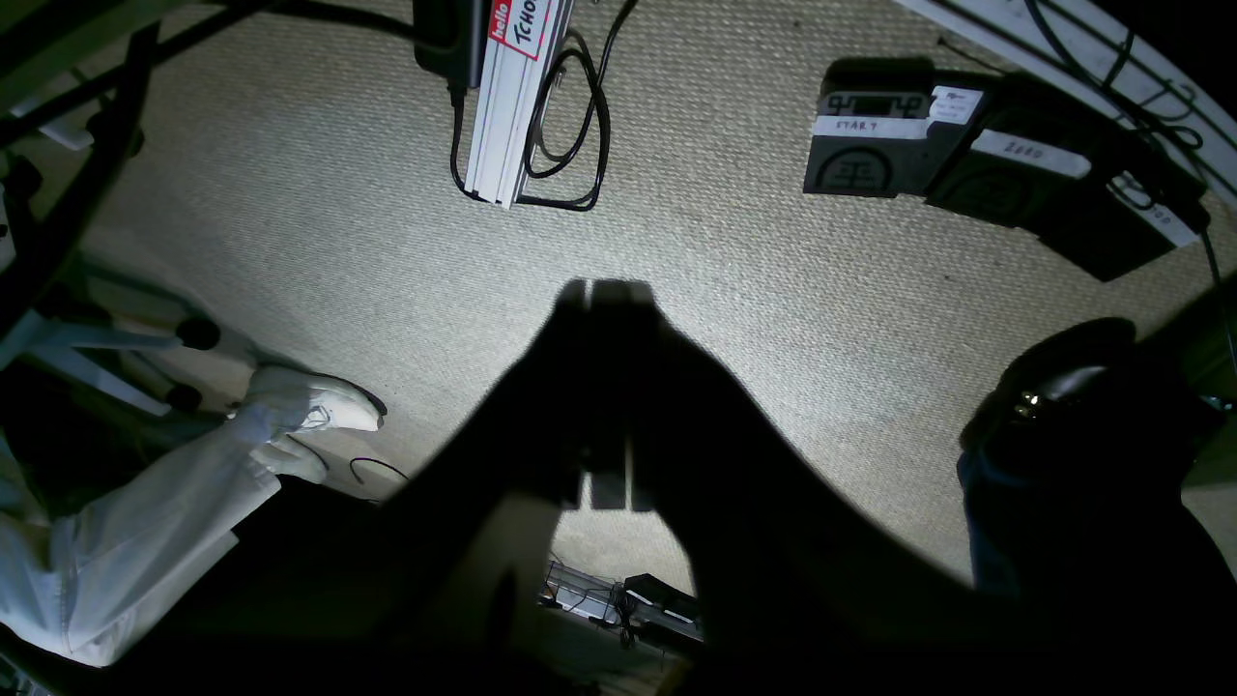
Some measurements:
Guess how far the labelled white strip at pixel x=844, y=127 is from the lens. [inches] Reply in plain English.
It's 19.7 inches away.

Determine the physical width of the white shoe at pixel x=302, y=402. [inches] Reply in plain English.
About 5.0 inches.

closer one? the white power strip at pixel x=513, y=30 / the white shoe at pixel x=302, y=402
Reply in plain English.
The white power strip is nearer.

